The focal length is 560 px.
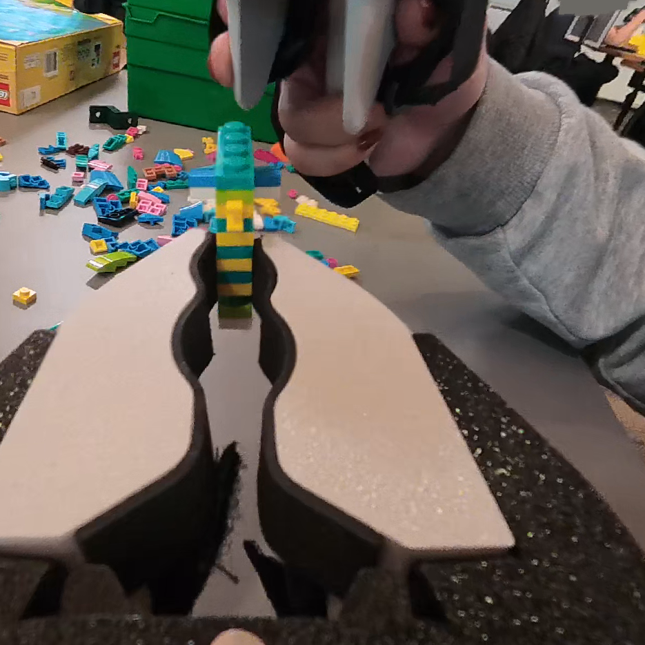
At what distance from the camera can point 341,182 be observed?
0.239 m

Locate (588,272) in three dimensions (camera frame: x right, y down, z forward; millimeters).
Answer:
(129, -28, 305)

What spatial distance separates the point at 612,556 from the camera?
0.233 feet

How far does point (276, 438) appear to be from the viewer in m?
0.077

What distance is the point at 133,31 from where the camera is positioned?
47.8 centimetres

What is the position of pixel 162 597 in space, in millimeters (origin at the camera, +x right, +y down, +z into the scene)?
(-49, 80, 165)

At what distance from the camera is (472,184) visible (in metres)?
0.271

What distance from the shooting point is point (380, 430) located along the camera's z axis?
0.266 feet

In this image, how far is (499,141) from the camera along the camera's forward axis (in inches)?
10.32

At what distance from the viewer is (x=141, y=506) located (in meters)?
0.066

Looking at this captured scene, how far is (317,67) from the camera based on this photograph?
206 mm
